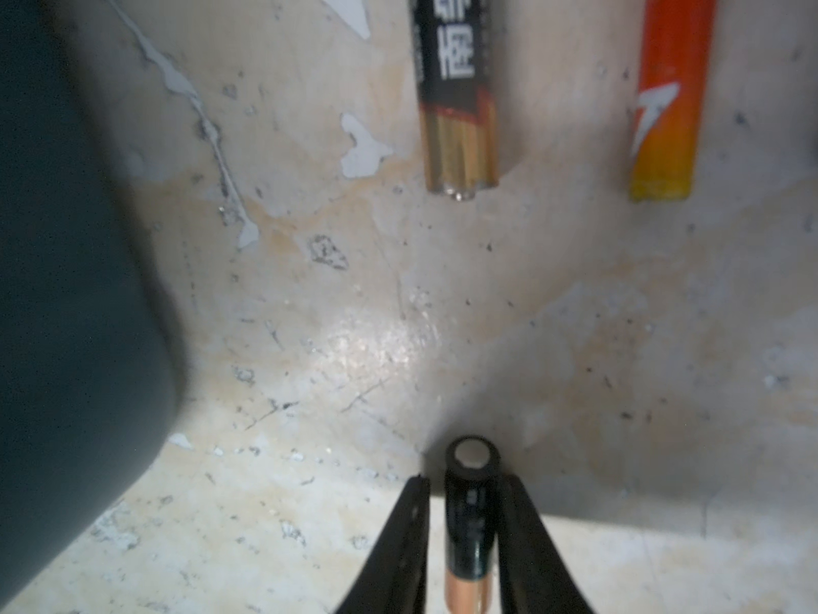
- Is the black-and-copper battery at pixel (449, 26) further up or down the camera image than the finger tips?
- up
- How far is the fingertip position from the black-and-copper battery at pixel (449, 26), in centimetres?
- 9.9 centimetres
